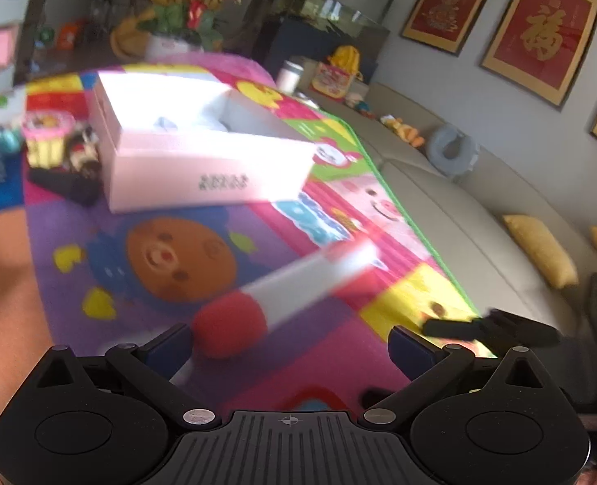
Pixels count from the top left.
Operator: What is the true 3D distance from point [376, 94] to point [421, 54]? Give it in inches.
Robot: Roughly 20.7 in
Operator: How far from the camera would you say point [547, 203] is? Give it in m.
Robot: Roughly 1.194 m
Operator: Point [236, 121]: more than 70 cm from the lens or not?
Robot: No
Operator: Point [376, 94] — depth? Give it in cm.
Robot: Roughly 214.8 cm
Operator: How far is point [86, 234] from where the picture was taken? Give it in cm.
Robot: Roughly 17.4 cm
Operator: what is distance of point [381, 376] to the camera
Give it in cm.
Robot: Roughly 18.9 cm
